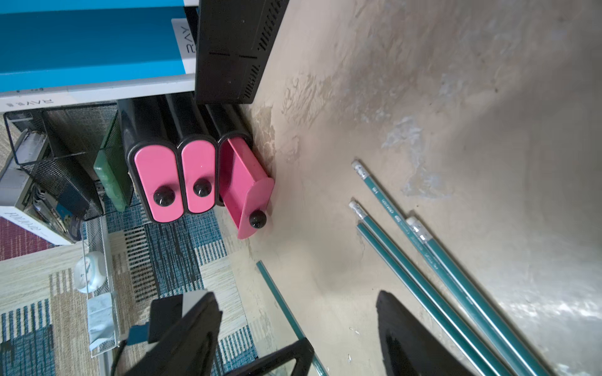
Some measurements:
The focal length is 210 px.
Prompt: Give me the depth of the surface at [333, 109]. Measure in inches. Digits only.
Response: 8.2

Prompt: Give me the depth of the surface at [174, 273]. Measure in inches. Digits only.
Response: 31.0

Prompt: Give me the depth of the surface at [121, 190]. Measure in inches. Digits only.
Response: 23.9

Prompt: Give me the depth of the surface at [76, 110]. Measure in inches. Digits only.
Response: 20.0

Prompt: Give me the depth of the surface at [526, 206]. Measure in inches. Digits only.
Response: 4.4

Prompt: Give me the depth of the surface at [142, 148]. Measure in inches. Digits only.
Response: 11.7

